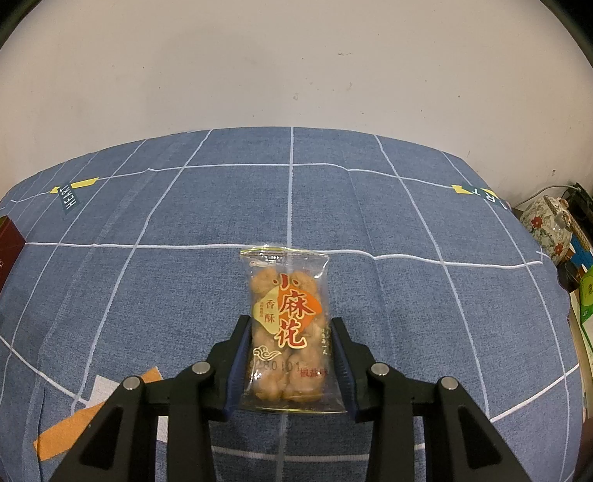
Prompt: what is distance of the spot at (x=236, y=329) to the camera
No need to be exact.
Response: 0.10 meters.

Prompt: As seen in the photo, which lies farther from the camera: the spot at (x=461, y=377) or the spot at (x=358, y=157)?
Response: The spot at (x=358, y=157).

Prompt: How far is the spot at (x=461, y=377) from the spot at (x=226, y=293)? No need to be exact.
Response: 0.16 meters.

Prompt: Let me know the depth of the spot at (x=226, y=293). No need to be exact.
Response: 0.14 meters.

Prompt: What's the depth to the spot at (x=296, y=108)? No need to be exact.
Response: 0.32 meters.

